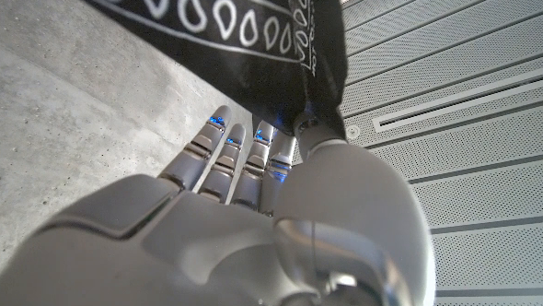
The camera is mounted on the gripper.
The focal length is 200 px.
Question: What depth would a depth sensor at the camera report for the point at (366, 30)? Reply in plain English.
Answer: The image puts the point at (366, 30) at a depth of 132.9 cm.

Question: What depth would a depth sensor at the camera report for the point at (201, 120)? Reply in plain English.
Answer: The image puts the point at (201, 120) at a depth of 86.9 cm.

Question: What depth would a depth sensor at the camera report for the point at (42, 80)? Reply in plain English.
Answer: The image puts the point at (42, 80) at a depth of 41.0 cm.

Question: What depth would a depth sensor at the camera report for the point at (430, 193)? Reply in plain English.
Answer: The image puts the point at (430, 193) at a depth of 88.2 cm.

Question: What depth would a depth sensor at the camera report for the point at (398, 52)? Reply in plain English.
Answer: The image puts the point at (398, 52) at a depth of 118.5 cm.

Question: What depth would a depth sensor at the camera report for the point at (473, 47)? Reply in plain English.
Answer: The image puts the point at (473, 47) at a depth of 102.8 cm.

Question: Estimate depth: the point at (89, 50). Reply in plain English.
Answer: The scene depth at the point at (89, 50) is 51.2 cm.

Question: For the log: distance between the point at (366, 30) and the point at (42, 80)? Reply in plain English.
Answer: The segment joining the point at (366, 30) and the point at (42, 80) has a length of 152.4 cm.

